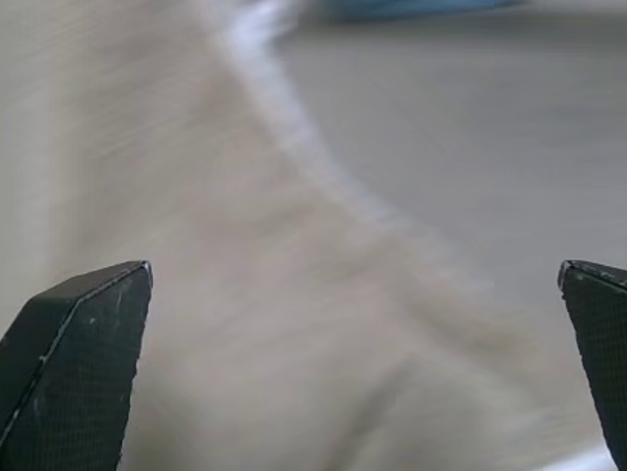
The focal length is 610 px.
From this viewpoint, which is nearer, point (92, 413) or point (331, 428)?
point (92, 413)

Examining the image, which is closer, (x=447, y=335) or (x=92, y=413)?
(x=92, y=413)

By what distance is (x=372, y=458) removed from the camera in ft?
0.558

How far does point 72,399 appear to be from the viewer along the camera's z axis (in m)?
0.069

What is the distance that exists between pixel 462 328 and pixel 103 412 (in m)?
0.144

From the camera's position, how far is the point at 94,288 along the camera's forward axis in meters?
0.082

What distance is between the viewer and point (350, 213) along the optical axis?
0.833ft

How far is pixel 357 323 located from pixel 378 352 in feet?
0.048

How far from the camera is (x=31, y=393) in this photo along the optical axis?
61 millimetres

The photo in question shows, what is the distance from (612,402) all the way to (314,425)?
109 millimetres

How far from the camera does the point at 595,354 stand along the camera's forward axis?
93 mm

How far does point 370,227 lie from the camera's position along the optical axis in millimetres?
246

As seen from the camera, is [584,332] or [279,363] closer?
[584,332]

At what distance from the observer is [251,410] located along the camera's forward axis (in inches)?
7.43

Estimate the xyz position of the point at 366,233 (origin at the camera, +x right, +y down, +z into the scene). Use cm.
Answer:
(2.1, -0.1, 24.4)

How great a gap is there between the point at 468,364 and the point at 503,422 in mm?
22

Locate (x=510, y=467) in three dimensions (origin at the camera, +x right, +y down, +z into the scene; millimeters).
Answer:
(53, 62, 162)
